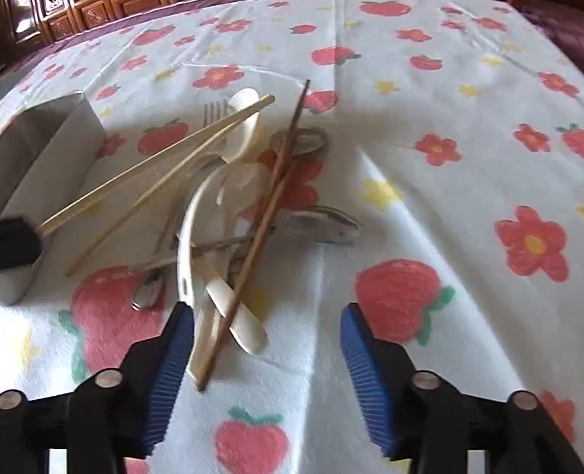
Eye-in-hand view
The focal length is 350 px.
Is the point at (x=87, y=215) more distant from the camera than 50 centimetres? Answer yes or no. no
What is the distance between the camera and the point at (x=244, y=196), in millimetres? Close to 212 millimetres.
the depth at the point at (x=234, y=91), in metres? 0.320 metres.
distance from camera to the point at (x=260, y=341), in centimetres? Looks like 15.4 centimetres.
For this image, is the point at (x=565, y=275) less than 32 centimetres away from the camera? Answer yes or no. yes
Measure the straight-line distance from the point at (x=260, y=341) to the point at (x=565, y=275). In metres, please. approx 0.181 metres
